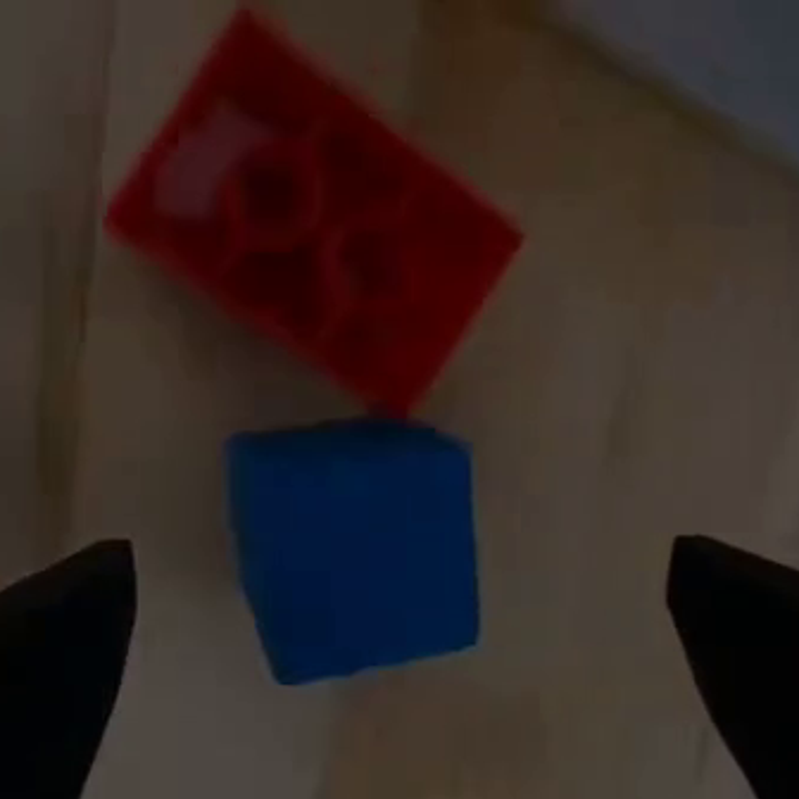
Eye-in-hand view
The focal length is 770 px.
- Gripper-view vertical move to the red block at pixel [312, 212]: Up.
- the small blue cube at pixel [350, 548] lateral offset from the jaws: Left 0.008 metres.
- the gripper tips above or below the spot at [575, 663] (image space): Above.
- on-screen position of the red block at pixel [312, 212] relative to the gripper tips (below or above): Above.
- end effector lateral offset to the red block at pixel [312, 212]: Left 0.013 metres.
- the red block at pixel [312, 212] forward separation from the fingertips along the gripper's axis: 0.011 metres.
